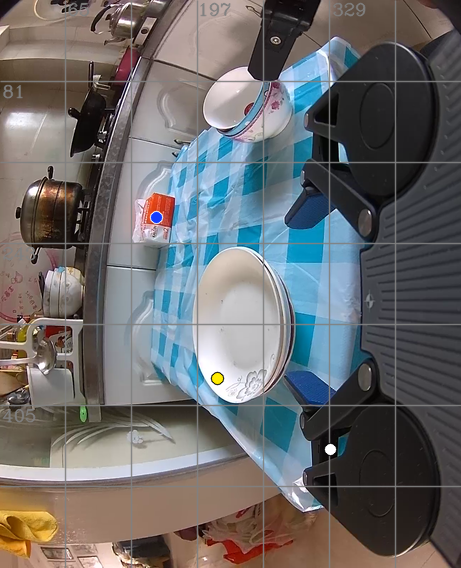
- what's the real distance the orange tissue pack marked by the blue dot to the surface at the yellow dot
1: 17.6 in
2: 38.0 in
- 1: 17.6 in
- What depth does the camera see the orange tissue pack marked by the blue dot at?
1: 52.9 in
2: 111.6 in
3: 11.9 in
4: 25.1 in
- 4: 25.1 in
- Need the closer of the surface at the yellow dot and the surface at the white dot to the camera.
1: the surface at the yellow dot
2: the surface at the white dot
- 2: the surface at the white dot
